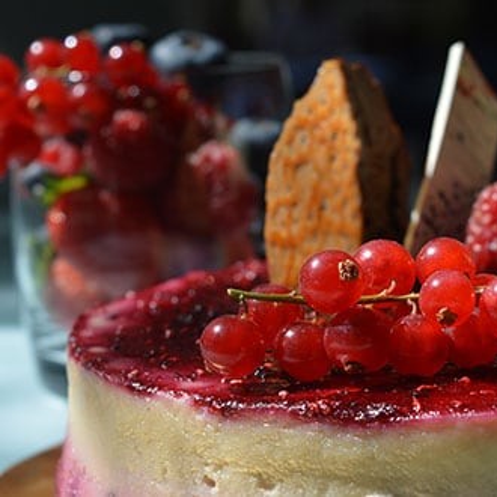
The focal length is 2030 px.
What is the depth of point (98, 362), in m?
0.34
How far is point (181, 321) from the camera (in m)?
0.37
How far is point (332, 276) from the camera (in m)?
0.31
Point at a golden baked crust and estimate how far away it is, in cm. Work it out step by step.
Pixel: (333, 170)
Edge pixels: (294, 285), (366, 71)
Size in the image = √((366 − 294)² + (285 − 71)²) = 226 px
Real size ≈ 4.1 cm
Depth = focal length × real size / size in the image = 2030 × 4.1 / 226 = 36.8 cm
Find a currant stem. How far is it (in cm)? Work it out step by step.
Pixel: (300, 298)
Edge pixels: (228, 292), (481, 292)
Size in the image = 481 − 228 = 253 px
Real size ≈ 3.9 cm
Depth = focal length × real size / size in the image = 2030 × 3.9 / 253 = 31.3 cm
